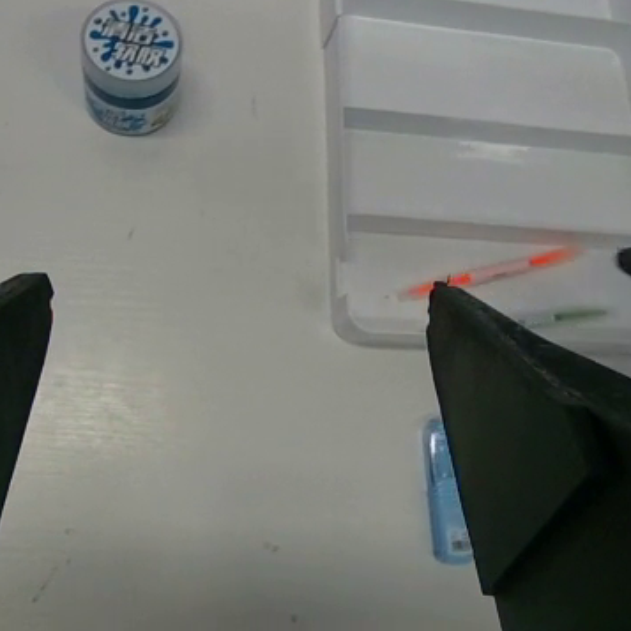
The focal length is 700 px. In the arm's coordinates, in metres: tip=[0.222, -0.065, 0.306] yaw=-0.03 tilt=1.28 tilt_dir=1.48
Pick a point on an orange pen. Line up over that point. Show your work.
Orange pen: pixel (513, 267)
Spot straight below the gripper: (155, 429)
Offset right in the picture ≈ 0.246 m
Offset up in the picture ≈ 0.116 m
Picture right, in the arm's axes = (cos(yaw), sin(yaw)) = (cos(-0.03), sin(-0.03)) = (1.000, -0.030)
Picture up, in the arm's axes = (-sin(yaw), cos(yaw)) = (0.030, 1.000)
Move = offset right × picture right + offset up × picture up = 0.246 × (1.000, -0.030) + 0.116 × (0.030, 1.000) = (0.249, 0.109) m
New position = tip + move = (0.222, -0.065) + (0.249, 0.109) = (0.471, 0.044) m
Distance to move = √(0.249² + 0.109²) = 0.272 m
Lined up to begin with (within 0.02 m)? 0.272 ≥ 0.02, so no
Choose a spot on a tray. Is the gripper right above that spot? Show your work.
Tray: pixel (497, 122)
Spot straight below the gripper: (155, 429)
Offset right in the picture ≈ 0.237 m
Offset up in the picture ≈ 0.225 m
Picture right, in the arm's axes = (cos(yaw), sin(yaw)) = (cos(-0.03), sin(-0.03)) = (1.000, -0.030)
Picture up, in the arm's axes = (-sin(yaw), cos(yaw)) = (0.030, 1.000)
Move = offset right × picture right + offset up × picture up = 0.237 × (1.000, -0.030) + 0.225 × (0.030, 1.000) = (0.244, 0.218) m
New position = tip + move = (0.222, -0.065) + (0.244, 0.218) = (0.466, 0.153) m
Distance to move = √(0.244² + 0.218²) = 0.327 m
Lined up (within 0.02 m)? 0.327 ≥ 0.02, so no
